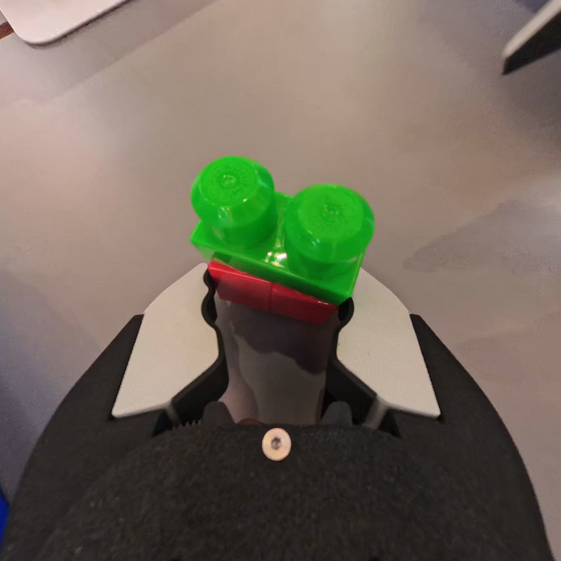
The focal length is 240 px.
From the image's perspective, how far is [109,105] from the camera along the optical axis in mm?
206

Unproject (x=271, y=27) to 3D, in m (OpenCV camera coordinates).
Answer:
(-0.009, -0.234, 0.218)

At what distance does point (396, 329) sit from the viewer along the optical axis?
0.269 feet

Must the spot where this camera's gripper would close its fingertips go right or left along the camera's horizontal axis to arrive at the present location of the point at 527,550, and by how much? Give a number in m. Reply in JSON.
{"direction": "right", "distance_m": 0.043}

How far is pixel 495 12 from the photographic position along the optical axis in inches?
8.16

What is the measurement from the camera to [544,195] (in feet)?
0.540

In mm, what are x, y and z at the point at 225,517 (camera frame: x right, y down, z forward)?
(-9, 40, 40)

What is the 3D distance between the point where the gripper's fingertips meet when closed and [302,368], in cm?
6.6

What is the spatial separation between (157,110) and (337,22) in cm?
18.2

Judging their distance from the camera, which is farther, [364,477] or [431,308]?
[431,308]

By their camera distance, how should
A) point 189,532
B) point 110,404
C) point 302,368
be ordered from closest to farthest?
point 189,532
point 110,404
point 302,368

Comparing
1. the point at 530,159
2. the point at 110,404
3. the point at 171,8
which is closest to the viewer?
the point at 110,404

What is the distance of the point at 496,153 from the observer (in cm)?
17.5

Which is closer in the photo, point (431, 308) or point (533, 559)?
point (533, 559)

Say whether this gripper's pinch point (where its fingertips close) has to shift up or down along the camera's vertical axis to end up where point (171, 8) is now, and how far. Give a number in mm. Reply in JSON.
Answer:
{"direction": "up", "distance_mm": 258}

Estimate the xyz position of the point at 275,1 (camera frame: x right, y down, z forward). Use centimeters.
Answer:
(-0.4, -26.8, 22.6)

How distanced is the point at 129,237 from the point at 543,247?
0.287 meters

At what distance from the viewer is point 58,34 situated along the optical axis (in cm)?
22.5

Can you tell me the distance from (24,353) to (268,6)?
1.167ft

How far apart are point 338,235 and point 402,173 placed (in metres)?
0.150

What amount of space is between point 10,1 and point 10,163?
0.653 ft

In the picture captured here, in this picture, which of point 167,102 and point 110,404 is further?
point 167,102

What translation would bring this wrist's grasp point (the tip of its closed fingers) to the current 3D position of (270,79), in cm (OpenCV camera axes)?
(-0.8, -16.4, 6.0)

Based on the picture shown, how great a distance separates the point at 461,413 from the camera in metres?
0.058

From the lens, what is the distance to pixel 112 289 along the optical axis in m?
0.166

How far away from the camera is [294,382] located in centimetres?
14.5

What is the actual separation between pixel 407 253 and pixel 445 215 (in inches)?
1.58
